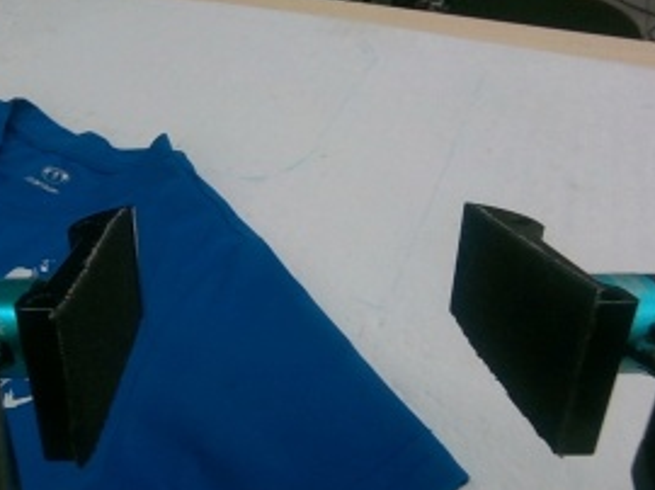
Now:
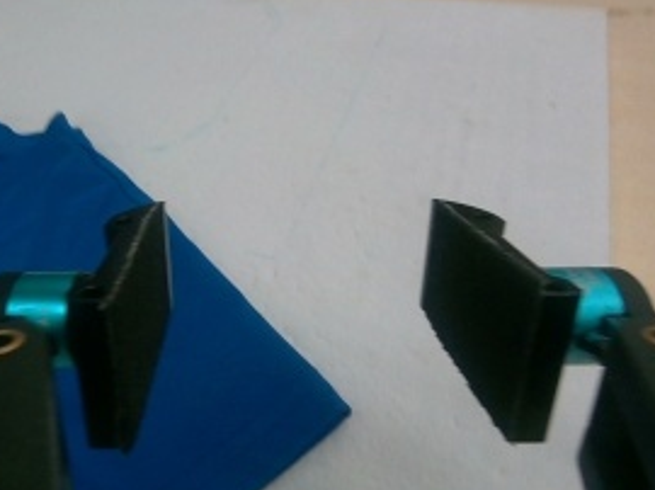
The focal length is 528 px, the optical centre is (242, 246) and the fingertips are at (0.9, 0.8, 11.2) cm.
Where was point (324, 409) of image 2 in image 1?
[440, 475]
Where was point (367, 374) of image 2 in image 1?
[480, 441]
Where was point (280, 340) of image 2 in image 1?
[393, 397]
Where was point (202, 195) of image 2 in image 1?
[305, 233]
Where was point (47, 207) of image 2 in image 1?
[151, 230]
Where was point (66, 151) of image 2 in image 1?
[171, 174]
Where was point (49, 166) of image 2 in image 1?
[153, 187]
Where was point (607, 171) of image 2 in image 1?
out of view
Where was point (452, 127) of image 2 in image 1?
[557, 189]
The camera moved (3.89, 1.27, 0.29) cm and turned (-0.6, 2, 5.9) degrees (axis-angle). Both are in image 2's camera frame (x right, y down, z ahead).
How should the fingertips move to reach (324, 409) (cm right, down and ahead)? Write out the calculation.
In image 1: (440, 475)
Lens distortion: small
With the camera's turn undone = (440, 475) rotated by (0.6, -2, -5.9) degrees = (440, 445)
Parallax in x = 440 - 324 = 116 px
Pixels from centre = 440 - 242 = 198 px
Depth = (focal length * move right - pixels from centre * move ahead) / parallax = (528 * 3.89 - 198 * 0.29) / 116 = (2053.92 - 57.42) / 116 = 1996.5 / 116 = 17.2 cm
Right of the camera = (x - centre x) * depth / focal length = (324 - 242) * 17.2 / 528 = 2.7 cm
Down from the camera = (y - centre y) * depth / focal length = (409 - 246) * 17.2 / 528 = 5.3 cm
From the fingertips = (right, down, depth) - fingertips = (2.7, 5.3, 17.2) - (0.9, 0.8, 11.2) = (1.8, 4.5, 6.0) cm
Would the fingertips close on that exact spot? no
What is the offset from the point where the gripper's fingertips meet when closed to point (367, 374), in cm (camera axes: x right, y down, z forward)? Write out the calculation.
In image 1: (480, 441)
Lens distortion: small
With the camera's turn undone = (480, 441) rotated by (0.6, -2, -5.9) degrees = (475, 408)
Parallax in x = 475 - 367 = 108 px
Pixels from centre = 475 - 242 = 233 px
Depth = (focal length * move right - pixels from centre * move ahead) / parallax = (528 * 3.89 - 233 * 0.29) / 108 = (2053.92 - 67.57) / 108 = 1986.35 / 108 = 18.4 cm
Right of the camera = (x - centre x) * depth / focal length = (367 - 242) * 18.4 / 528 = 4.4 cm
Down from the camera = (y - centre y) * depth / focal length = (374 - 246) * 18.4 / 528 = 4.5 cm
From the fingertips = (right, down, depth) - fingertips = (4.4, 4.5, 18.4) - (0.9, 0.8, 11.2) = (3.5, 3.7, 7.2) cm
Would the fingertips close on that exact spot? no
